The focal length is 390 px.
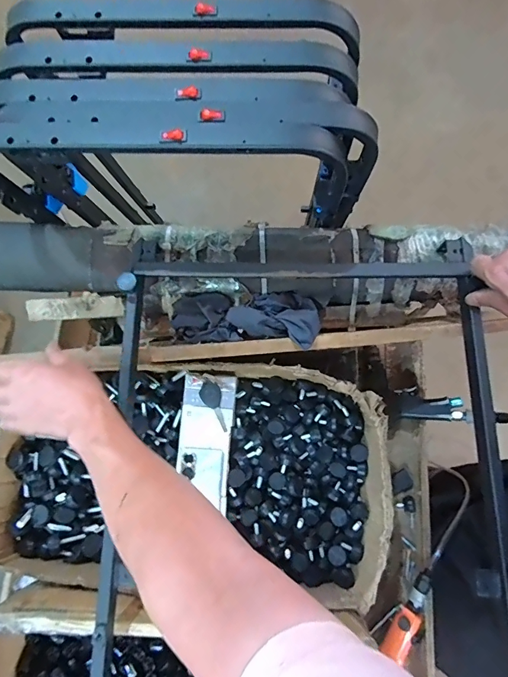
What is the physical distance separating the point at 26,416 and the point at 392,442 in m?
0.619

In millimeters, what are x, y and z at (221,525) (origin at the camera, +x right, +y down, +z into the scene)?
(-29, 170, 357)

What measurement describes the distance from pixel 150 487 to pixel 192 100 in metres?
0.417

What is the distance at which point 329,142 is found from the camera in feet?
1.424

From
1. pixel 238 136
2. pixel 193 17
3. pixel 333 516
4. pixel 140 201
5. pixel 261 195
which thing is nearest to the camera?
pixel 238 136

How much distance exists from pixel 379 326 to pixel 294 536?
362mm

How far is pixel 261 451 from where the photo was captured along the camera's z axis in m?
0.654

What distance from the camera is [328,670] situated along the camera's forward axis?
0.223 meters

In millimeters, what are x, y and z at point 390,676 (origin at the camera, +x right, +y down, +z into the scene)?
(78, 194, 225)

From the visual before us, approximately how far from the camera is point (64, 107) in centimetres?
45.2

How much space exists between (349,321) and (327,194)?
0.196 meters

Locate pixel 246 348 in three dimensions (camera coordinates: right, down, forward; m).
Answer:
(-0.011, 0.015, 0.585)

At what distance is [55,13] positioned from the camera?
19.33 inches

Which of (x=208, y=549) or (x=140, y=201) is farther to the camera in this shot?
(x=140, y=201)

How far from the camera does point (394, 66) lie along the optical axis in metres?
1.715

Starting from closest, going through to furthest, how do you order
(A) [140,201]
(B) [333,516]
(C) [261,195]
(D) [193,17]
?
(D) [193,17]
(B) [333,516]
(A) [140,201]
(C) [261,195]

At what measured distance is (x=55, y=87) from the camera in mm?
462

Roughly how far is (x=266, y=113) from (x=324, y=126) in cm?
6.5

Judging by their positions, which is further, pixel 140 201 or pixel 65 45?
pixel 140 201

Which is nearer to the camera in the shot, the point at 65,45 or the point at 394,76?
the point at 65,45

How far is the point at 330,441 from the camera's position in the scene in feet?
2.134

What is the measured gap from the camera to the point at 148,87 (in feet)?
1.487

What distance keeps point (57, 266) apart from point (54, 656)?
0.598 metres
